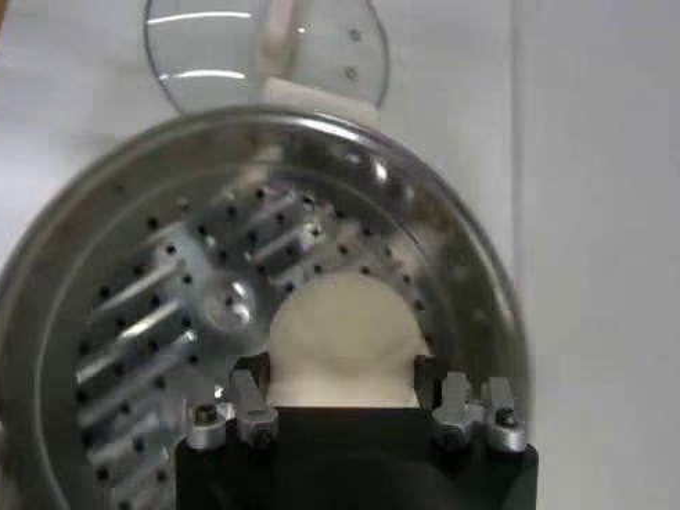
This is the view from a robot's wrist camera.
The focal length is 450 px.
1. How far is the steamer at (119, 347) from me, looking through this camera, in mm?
278 millimeters
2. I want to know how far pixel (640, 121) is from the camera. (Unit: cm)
66.4 centimeters
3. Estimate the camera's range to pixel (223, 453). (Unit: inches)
5.5 inches
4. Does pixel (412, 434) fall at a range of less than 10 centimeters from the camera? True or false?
false
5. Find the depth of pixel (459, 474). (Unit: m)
0.136 meters
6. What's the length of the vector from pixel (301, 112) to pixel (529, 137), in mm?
423 millimeters
